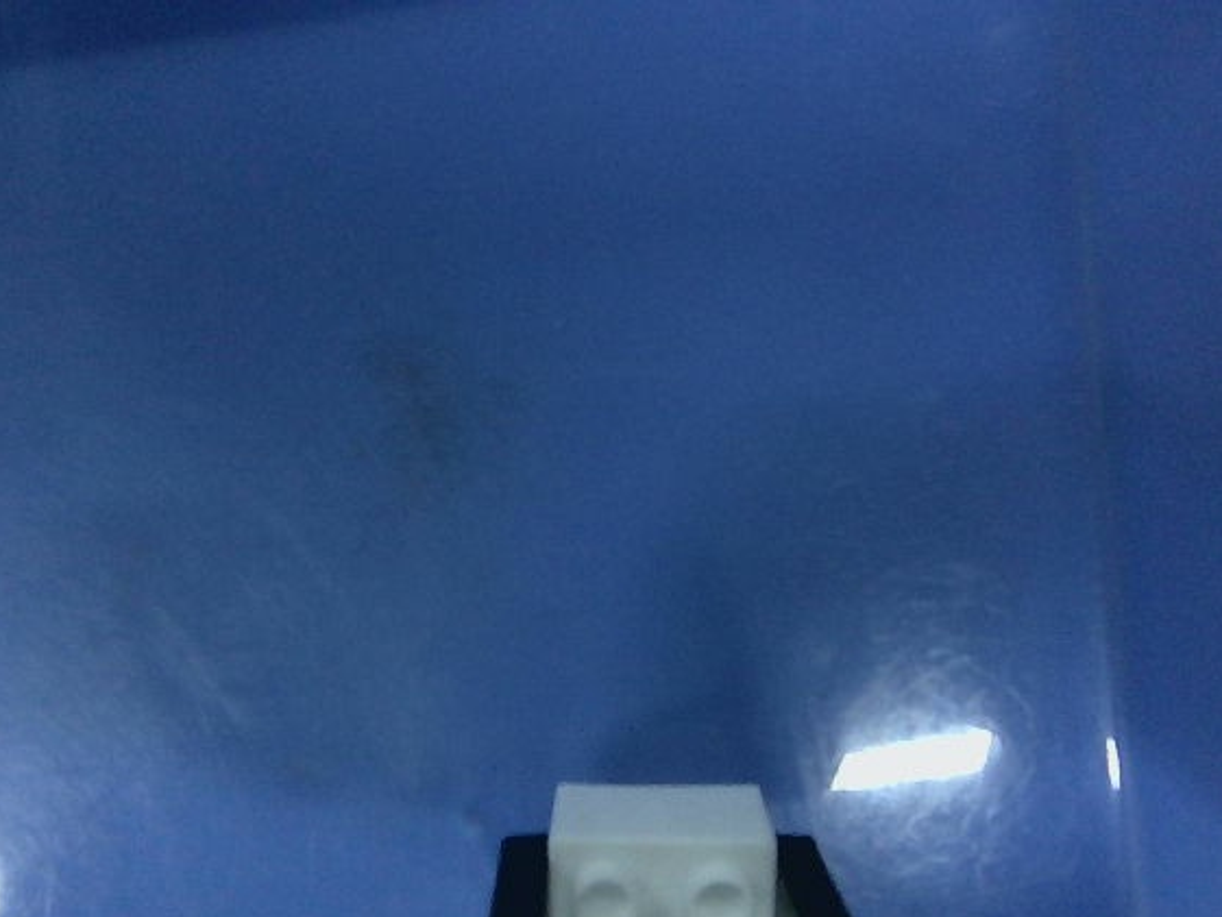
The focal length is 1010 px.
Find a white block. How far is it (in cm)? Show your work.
Pixel: (663, 872)
Edge pixels: (550, 913), (772, 916)
Size in pixels = sqrt((772 - 550)**2 + (916 - 913)**2) = 222 px
True size ~ 3.0 cm
Distance from the camera = focal length * true size / size in pixels = 1010 * 3.0 / 222 = 13.6 cm
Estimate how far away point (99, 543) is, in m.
0.168
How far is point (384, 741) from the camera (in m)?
0.173
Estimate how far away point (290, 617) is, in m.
0.170
